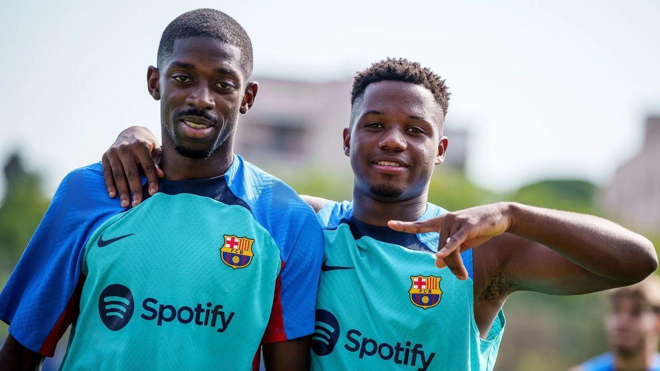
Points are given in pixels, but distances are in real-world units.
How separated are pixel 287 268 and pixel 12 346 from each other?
1290 millimetres

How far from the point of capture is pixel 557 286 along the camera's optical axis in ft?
10.6

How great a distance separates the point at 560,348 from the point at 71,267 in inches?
822

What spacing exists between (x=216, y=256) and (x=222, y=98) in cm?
75

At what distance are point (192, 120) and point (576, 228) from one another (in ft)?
5.92

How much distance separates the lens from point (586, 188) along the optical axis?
69.5 metres

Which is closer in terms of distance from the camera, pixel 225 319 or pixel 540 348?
pixel 225 319

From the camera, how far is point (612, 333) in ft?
19.6

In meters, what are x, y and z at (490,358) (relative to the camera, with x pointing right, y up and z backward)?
(0.81, -0.88, -3.44)

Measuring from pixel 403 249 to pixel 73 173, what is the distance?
167cm

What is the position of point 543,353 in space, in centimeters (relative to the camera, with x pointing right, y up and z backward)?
(702, -551, -2231)

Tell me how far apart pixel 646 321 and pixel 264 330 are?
4129 millimetres

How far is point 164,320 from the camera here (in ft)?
9.81

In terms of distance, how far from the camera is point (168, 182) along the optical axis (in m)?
3.31

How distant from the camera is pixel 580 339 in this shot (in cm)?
2086

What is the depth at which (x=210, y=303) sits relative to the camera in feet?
9.96

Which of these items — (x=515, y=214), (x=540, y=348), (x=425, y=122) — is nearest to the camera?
(x=515, y=214)

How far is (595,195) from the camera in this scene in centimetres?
6141

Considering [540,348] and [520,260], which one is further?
[540,348]

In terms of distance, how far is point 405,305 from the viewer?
3.23 m

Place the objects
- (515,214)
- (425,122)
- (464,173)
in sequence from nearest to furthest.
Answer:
(515,214)
(425,122)
(464,173)

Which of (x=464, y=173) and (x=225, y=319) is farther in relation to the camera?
(x=464, y=173)

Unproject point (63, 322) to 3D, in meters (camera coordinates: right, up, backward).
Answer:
(-1.22, -0.63, -3.11)
